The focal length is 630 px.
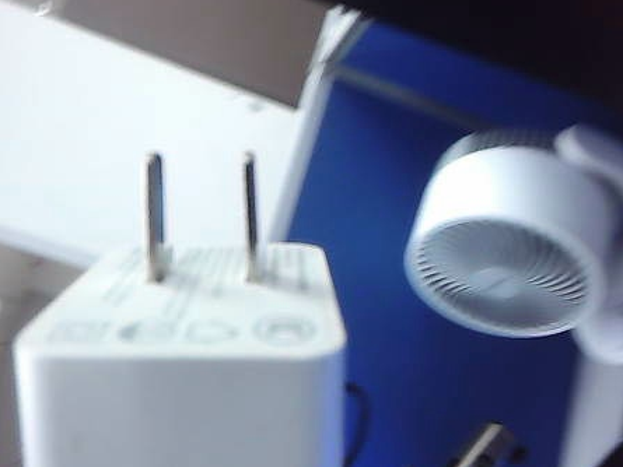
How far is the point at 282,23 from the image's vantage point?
6.496ft

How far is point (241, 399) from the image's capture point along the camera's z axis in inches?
2.80

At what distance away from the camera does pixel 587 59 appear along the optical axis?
423 millimetres

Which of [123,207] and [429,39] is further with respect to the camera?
[123,207]

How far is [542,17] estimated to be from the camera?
1.284 ft

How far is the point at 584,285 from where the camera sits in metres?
0.65

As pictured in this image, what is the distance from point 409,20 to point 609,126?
0.49 metres

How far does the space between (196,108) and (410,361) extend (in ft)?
4.32

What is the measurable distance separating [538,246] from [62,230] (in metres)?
1.48

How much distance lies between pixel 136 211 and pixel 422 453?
1.27m

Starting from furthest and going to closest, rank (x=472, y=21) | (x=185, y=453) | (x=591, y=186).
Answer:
(x=591, y=186) > (x=472, y=21) > (x=185, y=453)

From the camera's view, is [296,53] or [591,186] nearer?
[591,186]

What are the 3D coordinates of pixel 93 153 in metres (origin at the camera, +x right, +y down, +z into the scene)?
(-0.635, -0.234, 1.817)

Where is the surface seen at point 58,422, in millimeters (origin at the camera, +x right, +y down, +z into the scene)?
(-28, 21, 71)

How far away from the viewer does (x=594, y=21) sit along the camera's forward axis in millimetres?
384

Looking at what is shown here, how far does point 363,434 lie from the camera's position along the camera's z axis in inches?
30.13

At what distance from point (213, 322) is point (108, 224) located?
1830 millimetres

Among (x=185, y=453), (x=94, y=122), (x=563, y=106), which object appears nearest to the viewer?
(x=185, y=453)

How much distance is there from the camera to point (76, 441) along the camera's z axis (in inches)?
2.80

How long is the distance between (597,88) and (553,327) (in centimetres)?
32.0

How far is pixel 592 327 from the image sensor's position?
76.3 cm

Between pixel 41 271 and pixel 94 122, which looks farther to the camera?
pixel 41 271

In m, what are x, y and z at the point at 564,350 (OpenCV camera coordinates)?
(0.324, 0.149, 0.845)
